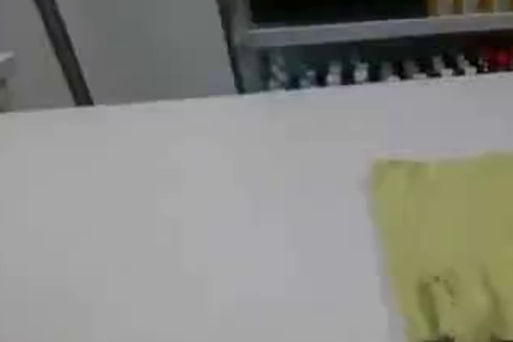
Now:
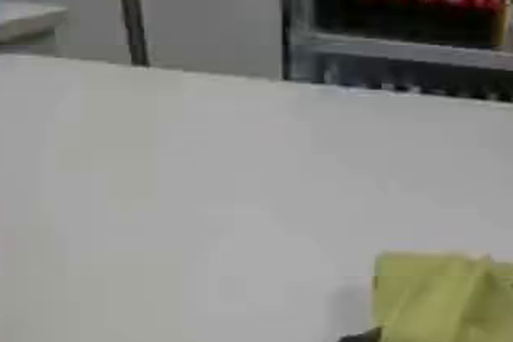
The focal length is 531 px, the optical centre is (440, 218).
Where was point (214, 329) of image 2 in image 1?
[284, 313]
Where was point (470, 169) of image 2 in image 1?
[440, 146]
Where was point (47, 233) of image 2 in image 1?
[121, 268]
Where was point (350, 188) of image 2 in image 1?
[346, 183]
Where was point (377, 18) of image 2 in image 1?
[313, 4]
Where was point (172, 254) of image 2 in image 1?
[227, 265]
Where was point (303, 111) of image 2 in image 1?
[283, 120]
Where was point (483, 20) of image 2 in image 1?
out of view
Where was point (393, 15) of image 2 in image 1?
out of view
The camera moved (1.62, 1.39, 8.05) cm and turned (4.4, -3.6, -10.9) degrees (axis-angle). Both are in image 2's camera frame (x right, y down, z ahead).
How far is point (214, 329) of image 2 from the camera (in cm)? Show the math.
Match in image 1: (284, 313)
Lens distortion: small
Without the rotation = (284, 313) rotated by (-4.4, 3.6, 10.9) degrees = (299, 325)
Shift in x = 299 − 214 = 85 px
Pixels from centre = 299 − 440 = -141 px
Depth = (focal length × move right − pixels from centre × move ahead) ÷ shift = (531 × 1.62 − (-141) × 8.05) ÷ 85 = (860.22 − (-1135.05)) ÷ 85 = 1995.27 ÷ 85 = 23.5 cm
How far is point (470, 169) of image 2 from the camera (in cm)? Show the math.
Match in image 1: (440, 146)
Lens distortion: small
Without the rotation = (440, 146) rotated by (-4.4, 3.6, 10.9) degrees = (483, 191)
Shift in y = 191 − 169 = 22 px
Pixels from centre = 191 − 218 = -27 px
Depth = (focal length × move down − pixels from centre × move ahead) ÷ shift = (531 × 1.39 − (-27) × 8.05) ÷ 22 = (738.09 − (-217.35)) ÷ 22 = 955.44 ÷ 22 = 43.4 cm
